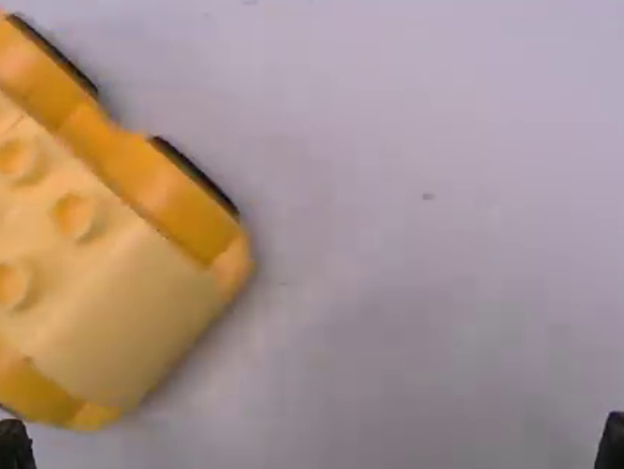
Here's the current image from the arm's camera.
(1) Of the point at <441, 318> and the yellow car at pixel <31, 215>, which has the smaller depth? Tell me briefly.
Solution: The yellow car at pixel <31, 215>, I think.
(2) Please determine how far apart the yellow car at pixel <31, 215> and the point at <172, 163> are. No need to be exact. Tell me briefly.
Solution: Around 3 cm, point to point.
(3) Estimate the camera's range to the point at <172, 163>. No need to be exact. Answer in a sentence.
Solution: The point at <172, 163> sits about 11 cm away.
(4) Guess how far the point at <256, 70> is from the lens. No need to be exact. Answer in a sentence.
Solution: Its depth is about 15 cm.
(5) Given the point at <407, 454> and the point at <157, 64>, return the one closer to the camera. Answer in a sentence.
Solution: The point at <407, 454> is closest.
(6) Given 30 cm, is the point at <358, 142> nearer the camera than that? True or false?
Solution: True
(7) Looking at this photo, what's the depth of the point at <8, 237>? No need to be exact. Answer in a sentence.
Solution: It's roughly 10 cm from the lens.
